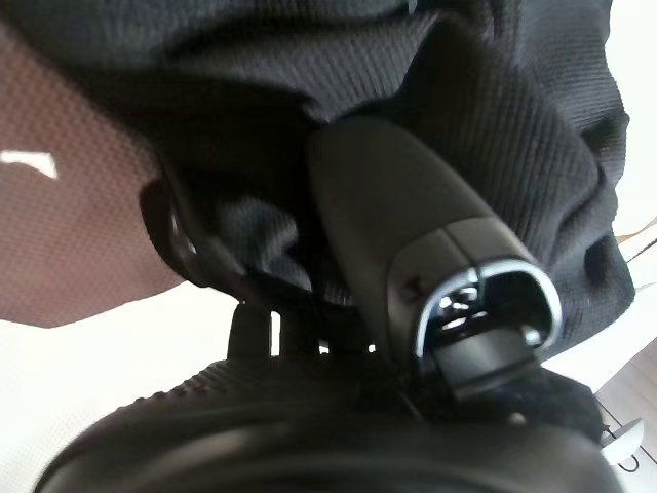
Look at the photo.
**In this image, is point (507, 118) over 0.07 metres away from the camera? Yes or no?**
Yes.

